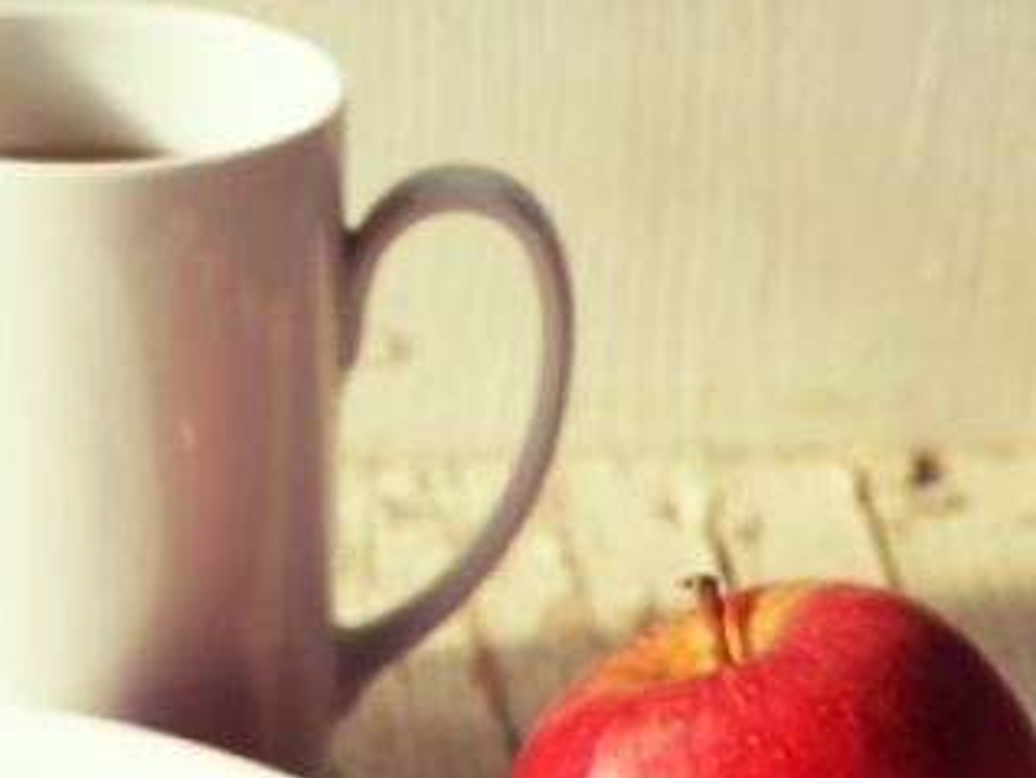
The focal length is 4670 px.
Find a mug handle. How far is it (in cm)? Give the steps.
Pixel: (544, 413)
Endpoints: (348, 707), (491, 171)
Apparent span = sqrt((491 - 348)**2 + (707 - 171)**2) = 555 px
Actual span ~ 8.4 cm
Distance from the camera = focal length * actual span / apparent span = 4670 * 8.4 / 555 = 70.7 cm
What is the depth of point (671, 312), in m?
0.838
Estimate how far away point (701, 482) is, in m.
0.843
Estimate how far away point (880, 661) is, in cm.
61.5
